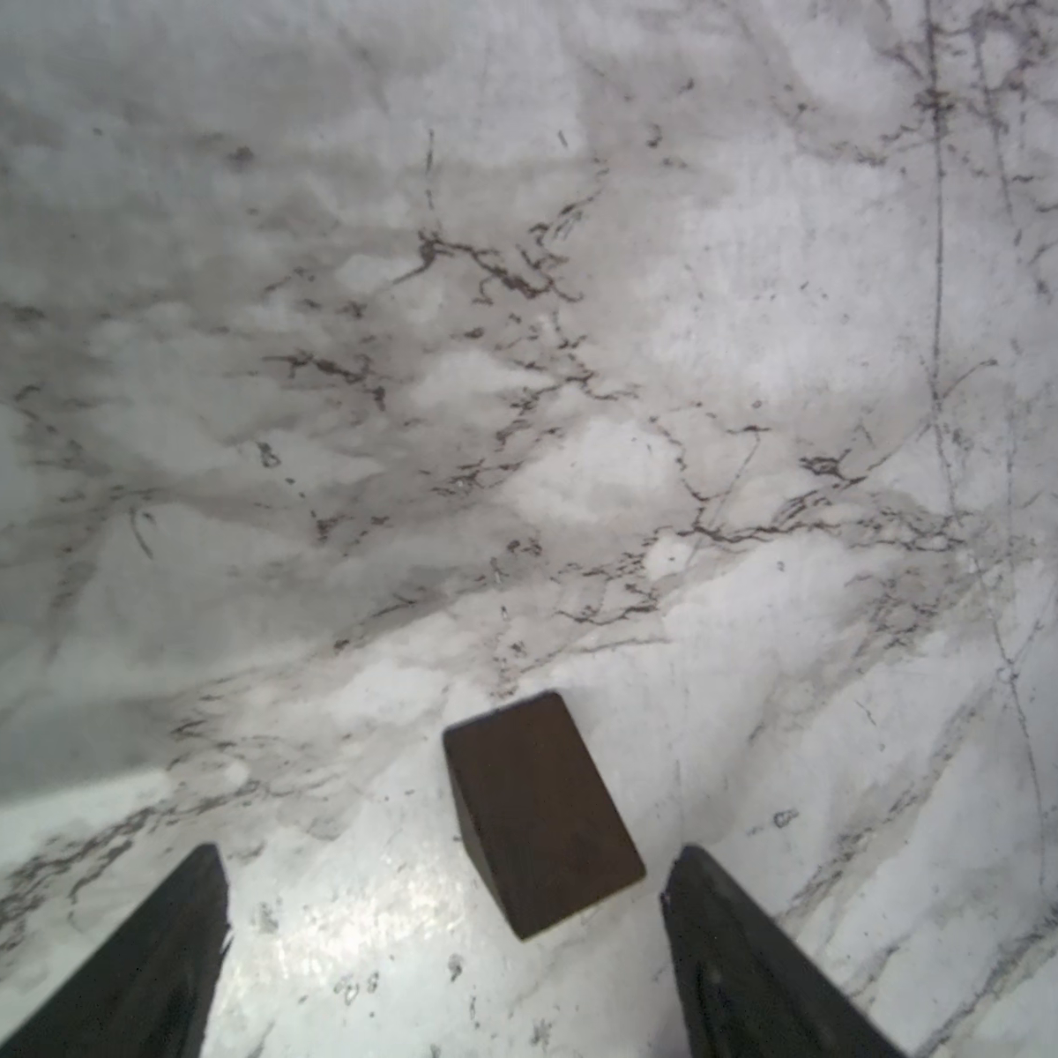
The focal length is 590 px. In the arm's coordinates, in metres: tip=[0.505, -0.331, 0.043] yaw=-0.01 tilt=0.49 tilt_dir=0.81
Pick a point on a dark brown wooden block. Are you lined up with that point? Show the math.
Dark brown wooden block: pixel (540, 816)
Where the gripper would land: (384, 781)
Error right in the picture ≈ 0.027 m
Error up in the picture ≈ -0.003 m
Picture right, in the arm's axes = (cos(yaw), sin(yaw)) = (cos(-0.01), sin(-0.01)) = (1.000, -0.010)
Picture up, in the arm's axes = (-sin(yaw), cos(yaw)) = (0.010, 1.000)
Move = error right × picture right + error up × picture up = 0.027 × (1.000, -0.010) + (-0.003) × (0.010, 1.000) = (0.027, -0.003) m
New position = tip + move = (0.505, -0.331) + (0.027, -0.003) = (0.532, -0.334) m
Length of the move = √(0.027² + (-0.003)²) = 0.027 m
Lined up (within 0.02 m)? 0.027 ≥ 0.02, so no
